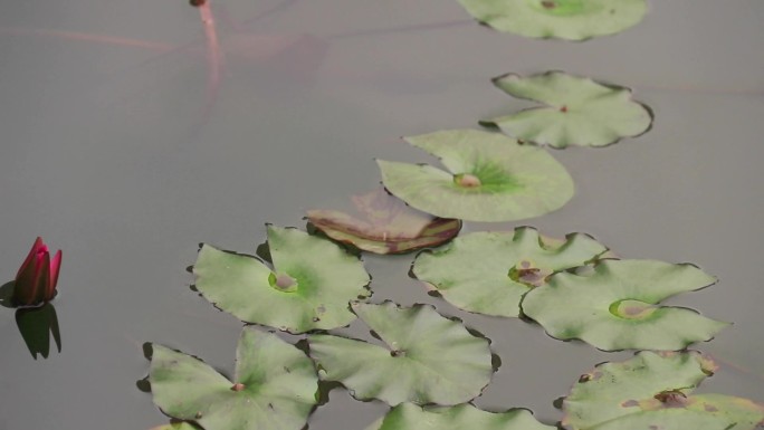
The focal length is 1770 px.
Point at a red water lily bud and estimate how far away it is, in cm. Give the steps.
Position in the image: (37, 276)
Edges: (26, 305), (47, 246)
Span in the image = sqrt((47 - 26)**2 + (305 - 246)**2) = 63 px
Real span ~ 6.9 cm
Depth = focal length * real span / span in the image = 1770 * 6.9 / 63 = 193.9 cm
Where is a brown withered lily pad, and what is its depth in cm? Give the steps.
Position in the image: (384, 225)
Edges: (307, 218), (458, 231)
Span in the image = sqrt((458 - 307)**2 + (231 - 218)**2) = 152 px
Real span ~ 17.9 cm
Depth = focal length * real span / span in the image = 1770 * 17.9 / 152 = 208.4 cm
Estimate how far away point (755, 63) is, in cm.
243.8
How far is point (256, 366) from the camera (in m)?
1.895
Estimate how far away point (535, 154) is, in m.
2.221
